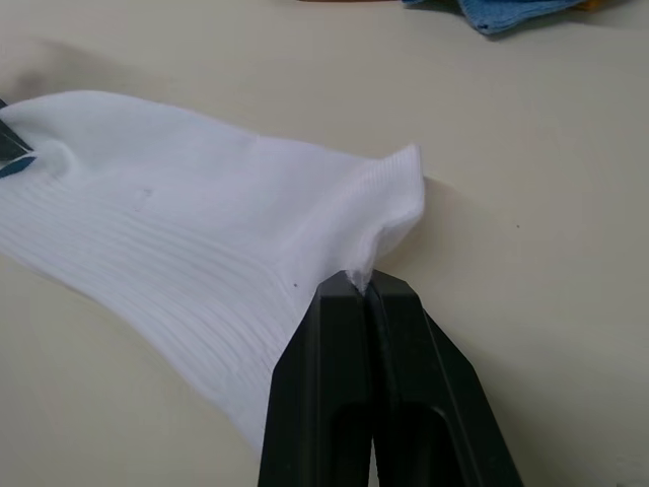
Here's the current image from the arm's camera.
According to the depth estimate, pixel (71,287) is 14 cm from the camera.
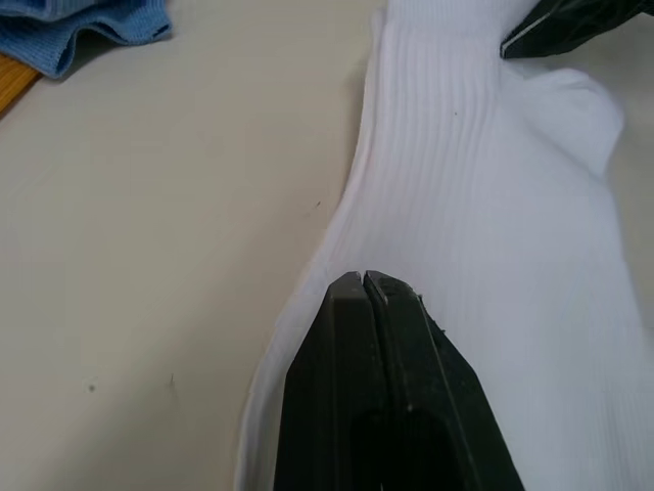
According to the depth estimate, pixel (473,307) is 10 cm from the camera.
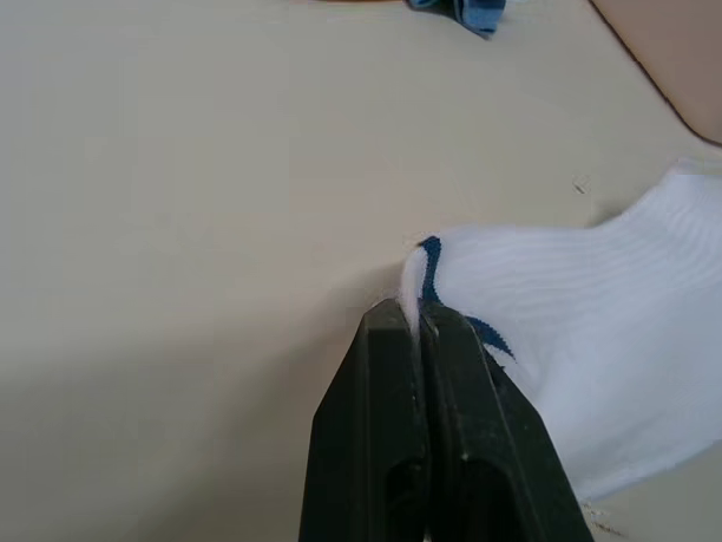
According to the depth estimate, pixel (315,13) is 20 cm from the camera.
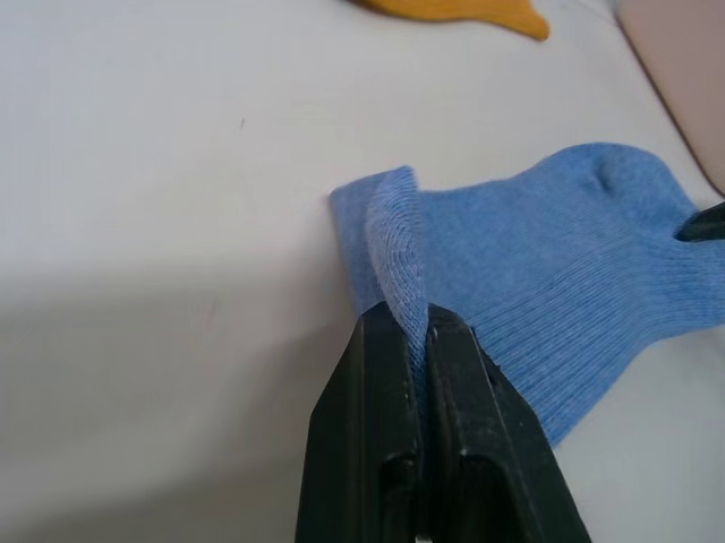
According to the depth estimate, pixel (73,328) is 8 cm from the camera.
